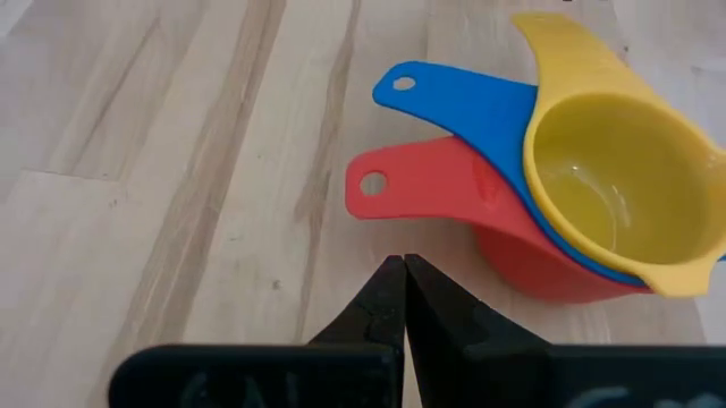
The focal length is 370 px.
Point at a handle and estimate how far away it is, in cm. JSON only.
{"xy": [442, 186], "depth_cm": 13.4}
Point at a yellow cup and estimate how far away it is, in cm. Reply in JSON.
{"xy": [626, 164], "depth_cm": 15.8}
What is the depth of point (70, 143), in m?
0.180
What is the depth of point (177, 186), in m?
0.176
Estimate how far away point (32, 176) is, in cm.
17.1
